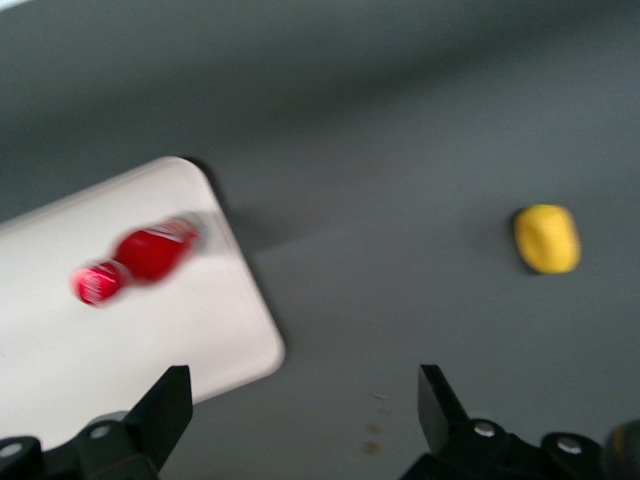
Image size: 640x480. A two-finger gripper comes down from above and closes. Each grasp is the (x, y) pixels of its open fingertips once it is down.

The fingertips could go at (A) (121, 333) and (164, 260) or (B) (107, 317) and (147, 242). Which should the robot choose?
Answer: B

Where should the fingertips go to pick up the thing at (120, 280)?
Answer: [[108, 238], [148, 295]]

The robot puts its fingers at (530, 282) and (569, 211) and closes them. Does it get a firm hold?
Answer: Yes

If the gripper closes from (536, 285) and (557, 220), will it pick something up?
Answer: No

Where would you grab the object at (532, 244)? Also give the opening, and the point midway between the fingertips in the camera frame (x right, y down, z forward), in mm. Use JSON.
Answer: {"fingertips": [[512, 263], [577, 234]], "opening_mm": 80, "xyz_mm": [247, 9, 430]}

